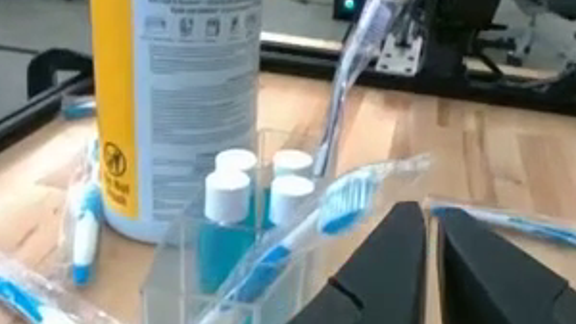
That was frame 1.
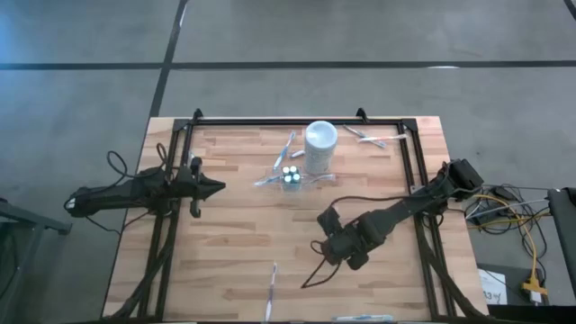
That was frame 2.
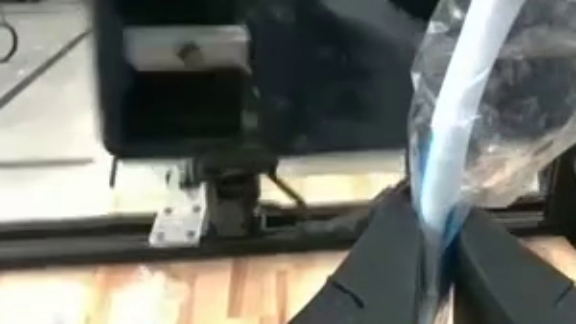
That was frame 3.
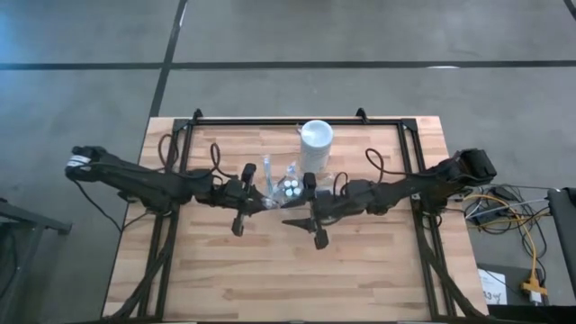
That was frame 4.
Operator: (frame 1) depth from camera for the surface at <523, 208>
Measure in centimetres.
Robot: 41.3 cm
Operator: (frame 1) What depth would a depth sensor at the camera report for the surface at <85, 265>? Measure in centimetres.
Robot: 34.5 cm
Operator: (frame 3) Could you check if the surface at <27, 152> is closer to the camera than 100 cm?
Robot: no
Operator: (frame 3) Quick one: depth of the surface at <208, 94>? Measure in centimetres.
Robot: 17.0 cm
